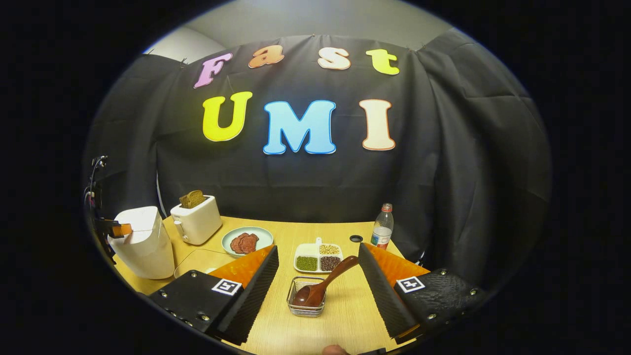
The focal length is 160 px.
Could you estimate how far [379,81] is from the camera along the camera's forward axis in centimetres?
71.1

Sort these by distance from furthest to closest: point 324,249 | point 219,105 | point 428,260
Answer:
point 219,105
point 428,260
point 324,249

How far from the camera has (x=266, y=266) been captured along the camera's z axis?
3.95 inches

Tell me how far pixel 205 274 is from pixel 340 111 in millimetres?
858

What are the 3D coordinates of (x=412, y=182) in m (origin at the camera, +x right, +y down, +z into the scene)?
(0.488, 0.015, 0.706)

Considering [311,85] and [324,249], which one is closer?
[324,249]

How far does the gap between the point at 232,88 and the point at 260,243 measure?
0.980 metres

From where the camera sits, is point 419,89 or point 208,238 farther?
point 419,89

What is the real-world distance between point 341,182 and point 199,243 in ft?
2.400

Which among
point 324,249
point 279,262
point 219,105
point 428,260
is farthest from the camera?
point 219,105

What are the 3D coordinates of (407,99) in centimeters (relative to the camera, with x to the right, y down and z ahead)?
(52.8, -53.0, 69.4)

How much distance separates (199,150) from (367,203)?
1042 mm

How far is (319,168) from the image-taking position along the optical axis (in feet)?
2.610

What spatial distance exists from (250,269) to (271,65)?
3.569ft

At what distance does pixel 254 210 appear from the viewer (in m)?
0.838

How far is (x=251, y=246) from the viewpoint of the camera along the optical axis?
1.621 feet

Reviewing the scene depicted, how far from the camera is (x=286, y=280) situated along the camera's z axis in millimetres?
359

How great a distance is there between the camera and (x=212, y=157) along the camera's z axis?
0.781m

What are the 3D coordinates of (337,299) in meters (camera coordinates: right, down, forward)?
(0.052, 0.334, 0.282)

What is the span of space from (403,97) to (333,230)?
90.1 centimetres

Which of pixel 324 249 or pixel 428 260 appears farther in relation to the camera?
pixel 428 260

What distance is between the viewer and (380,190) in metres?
0.787

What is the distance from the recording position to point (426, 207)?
2.121 ft
